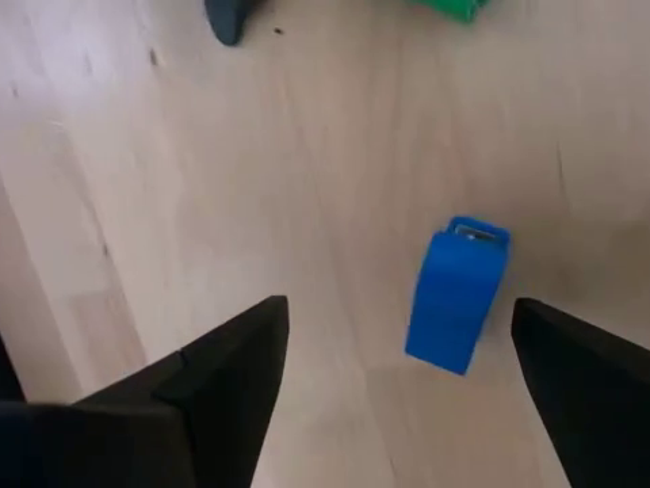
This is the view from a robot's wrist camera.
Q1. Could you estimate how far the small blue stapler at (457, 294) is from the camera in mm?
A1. 102 mm

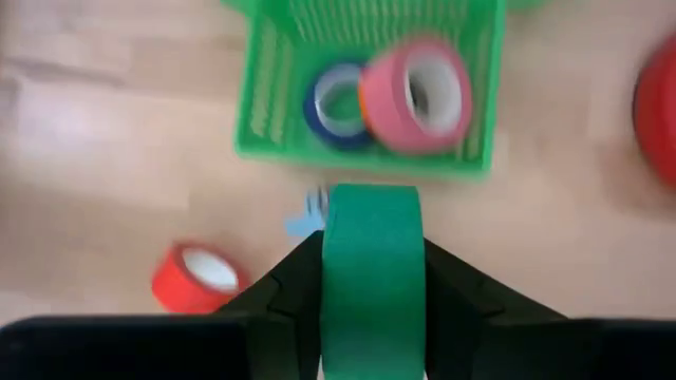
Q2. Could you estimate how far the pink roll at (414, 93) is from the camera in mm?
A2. 197 mm

